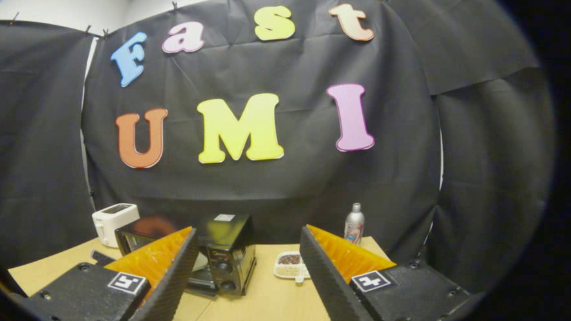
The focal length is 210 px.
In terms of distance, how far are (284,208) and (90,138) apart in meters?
1.121

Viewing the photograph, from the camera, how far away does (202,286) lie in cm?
41.4

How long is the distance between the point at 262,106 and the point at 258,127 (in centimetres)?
10.0

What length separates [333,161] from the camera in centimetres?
80.8

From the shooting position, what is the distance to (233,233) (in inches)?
18.88

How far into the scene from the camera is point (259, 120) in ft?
2.631

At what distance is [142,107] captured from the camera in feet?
2.595

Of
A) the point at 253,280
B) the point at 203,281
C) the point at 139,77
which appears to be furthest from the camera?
the point at 139,77

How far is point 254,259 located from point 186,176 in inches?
18.80

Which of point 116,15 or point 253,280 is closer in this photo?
point 253,280

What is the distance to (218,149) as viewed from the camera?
802mm

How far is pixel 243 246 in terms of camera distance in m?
0.490

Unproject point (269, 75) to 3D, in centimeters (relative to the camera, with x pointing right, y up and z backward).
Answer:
(-5.6, 40.3, -80.7)

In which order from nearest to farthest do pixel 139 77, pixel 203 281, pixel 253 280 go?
pixel 203 281 → pixel 253 280 → pixel 139 77

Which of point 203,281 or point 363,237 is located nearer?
point 203,281

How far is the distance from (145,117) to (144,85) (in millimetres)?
195

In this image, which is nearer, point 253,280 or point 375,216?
point 253,280

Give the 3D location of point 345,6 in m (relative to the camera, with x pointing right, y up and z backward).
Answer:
(0.379, 0.896, -0.778)

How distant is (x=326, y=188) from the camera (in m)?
0.819

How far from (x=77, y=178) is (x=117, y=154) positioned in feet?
1.057

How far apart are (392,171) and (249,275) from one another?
712 mm

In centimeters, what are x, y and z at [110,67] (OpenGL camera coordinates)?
(-96.0, 59.8, -74.6)

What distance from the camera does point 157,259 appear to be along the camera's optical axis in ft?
0.295
